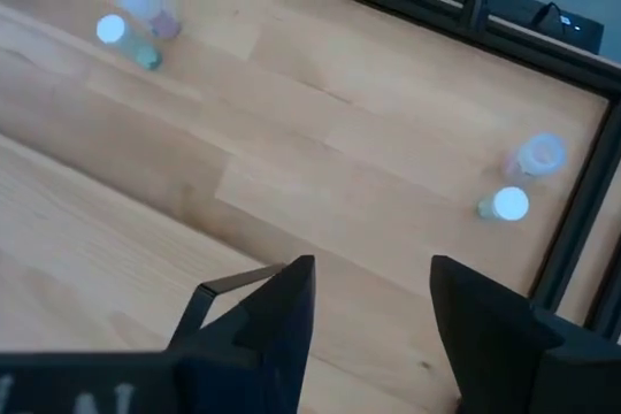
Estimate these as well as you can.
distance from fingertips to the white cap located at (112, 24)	37cm
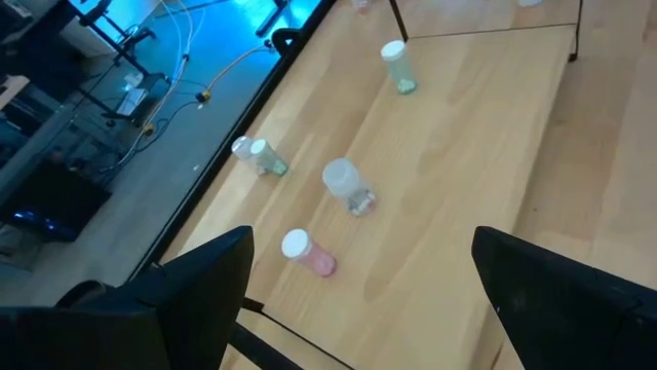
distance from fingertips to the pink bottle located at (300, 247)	18cm
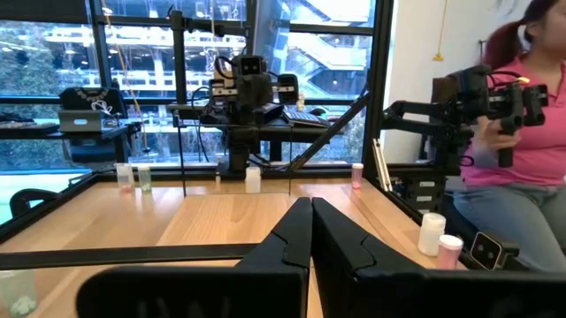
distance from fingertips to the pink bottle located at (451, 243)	34cm
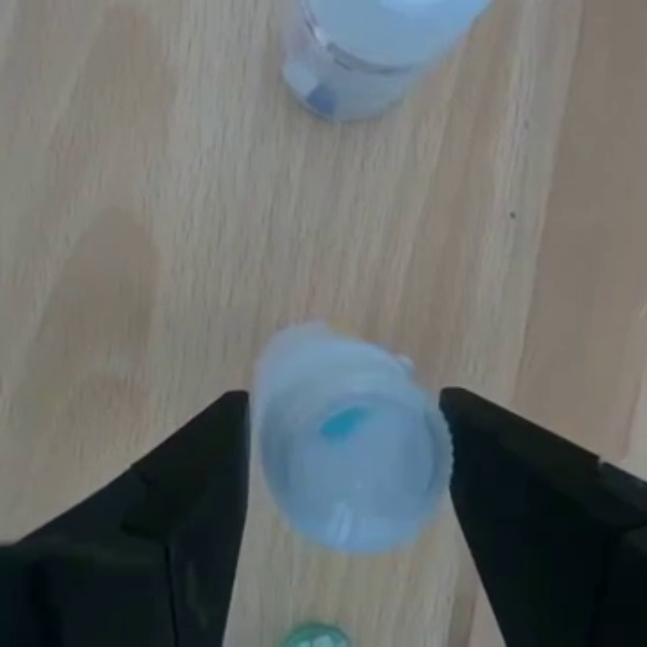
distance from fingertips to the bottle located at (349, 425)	2cm
